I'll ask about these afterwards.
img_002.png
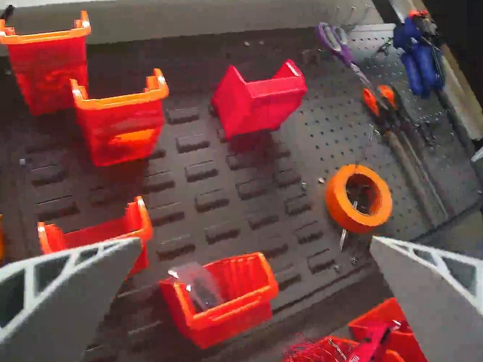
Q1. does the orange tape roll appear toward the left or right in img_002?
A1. right

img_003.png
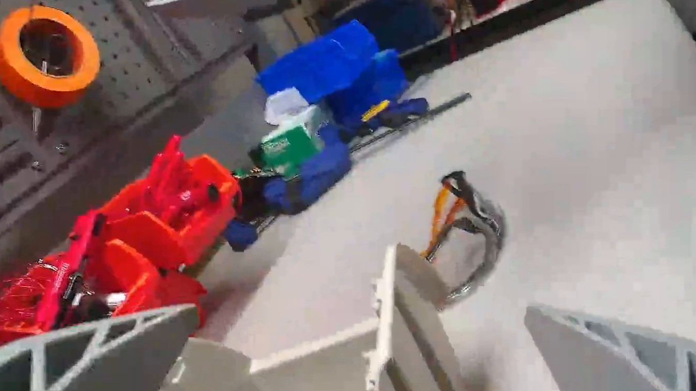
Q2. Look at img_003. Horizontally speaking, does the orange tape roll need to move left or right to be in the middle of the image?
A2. right

